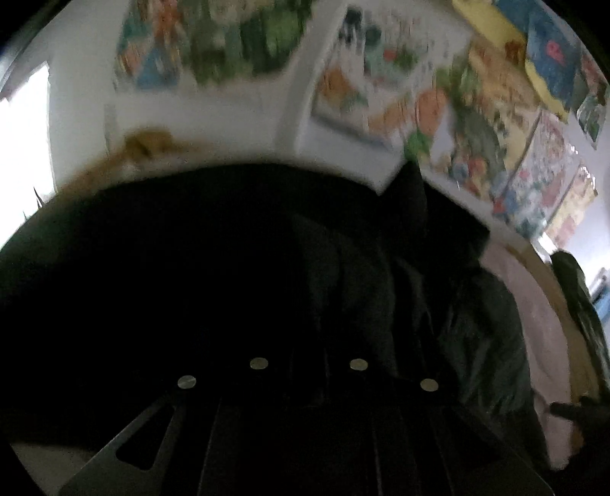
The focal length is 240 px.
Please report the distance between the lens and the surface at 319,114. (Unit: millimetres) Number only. 403
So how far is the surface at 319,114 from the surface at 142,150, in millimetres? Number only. 381
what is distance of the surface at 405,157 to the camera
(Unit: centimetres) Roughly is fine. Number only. 44
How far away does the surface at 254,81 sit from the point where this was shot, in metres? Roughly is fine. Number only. 0.36
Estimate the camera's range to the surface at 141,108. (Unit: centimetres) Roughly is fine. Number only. 38
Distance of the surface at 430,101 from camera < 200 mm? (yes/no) No
